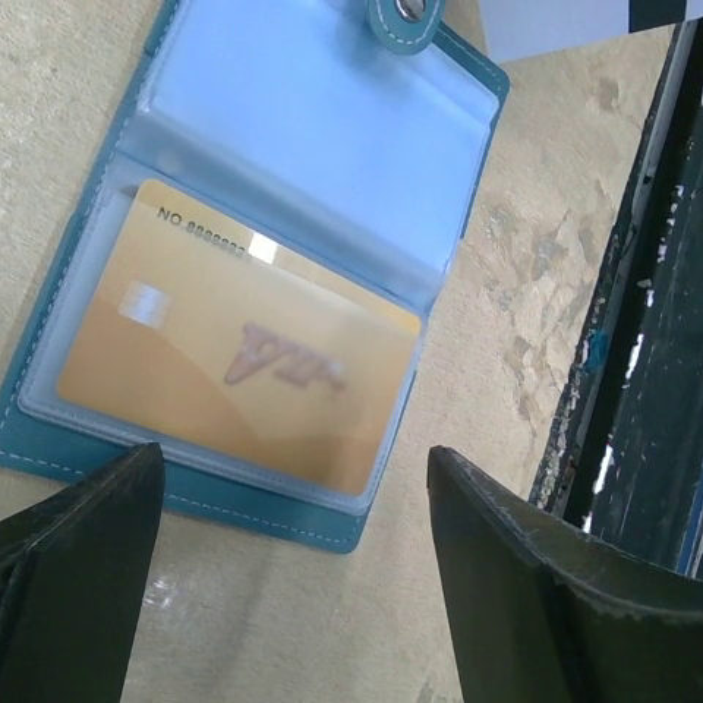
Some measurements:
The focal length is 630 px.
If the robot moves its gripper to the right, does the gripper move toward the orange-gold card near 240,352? No.
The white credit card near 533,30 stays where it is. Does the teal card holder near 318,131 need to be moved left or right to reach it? Right.
